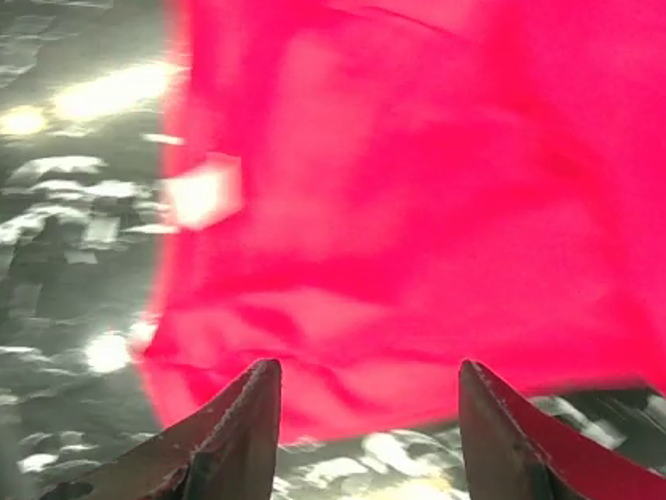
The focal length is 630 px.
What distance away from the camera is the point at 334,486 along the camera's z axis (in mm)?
306

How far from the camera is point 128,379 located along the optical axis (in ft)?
1.021

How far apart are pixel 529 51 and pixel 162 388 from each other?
0.232 m

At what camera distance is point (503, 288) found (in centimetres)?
28.9

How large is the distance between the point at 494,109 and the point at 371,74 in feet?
0.189

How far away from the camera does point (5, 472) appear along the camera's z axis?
32.1cm

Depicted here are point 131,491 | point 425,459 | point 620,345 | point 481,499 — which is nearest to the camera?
point 131,491

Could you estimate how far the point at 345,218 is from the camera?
290 millimetres

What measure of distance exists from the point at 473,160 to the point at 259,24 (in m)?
0.114

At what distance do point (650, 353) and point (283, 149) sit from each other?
195 millimetres

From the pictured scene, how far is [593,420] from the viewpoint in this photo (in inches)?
11.52

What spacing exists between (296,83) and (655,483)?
0.808 feet

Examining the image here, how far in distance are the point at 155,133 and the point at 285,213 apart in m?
0.071

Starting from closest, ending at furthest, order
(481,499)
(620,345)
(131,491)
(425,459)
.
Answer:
1. (131,491)
2. (481,499)
3. (620,345)
4. (425,459)

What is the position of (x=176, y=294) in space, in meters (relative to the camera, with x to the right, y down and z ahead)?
(-0.074, 0.022, 0.302)

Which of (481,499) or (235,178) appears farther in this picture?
(235,178)

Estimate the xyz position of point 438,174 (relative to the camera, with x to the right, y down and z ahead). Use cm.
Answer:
(4.8, -3.4, 28.7)

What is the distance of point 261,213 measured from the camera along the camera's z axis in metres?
0.295

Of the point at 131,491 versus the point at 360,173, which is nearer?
the point at 131,491

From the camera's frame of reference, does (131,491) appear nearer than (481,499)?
Yes

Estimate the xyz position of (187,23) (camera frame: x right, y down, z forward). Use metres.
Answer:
(-0.066, -0.103, 0.296)

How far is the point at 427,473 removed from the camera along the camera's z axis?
0.302m

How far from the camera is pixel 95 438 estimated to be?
31.5 cm
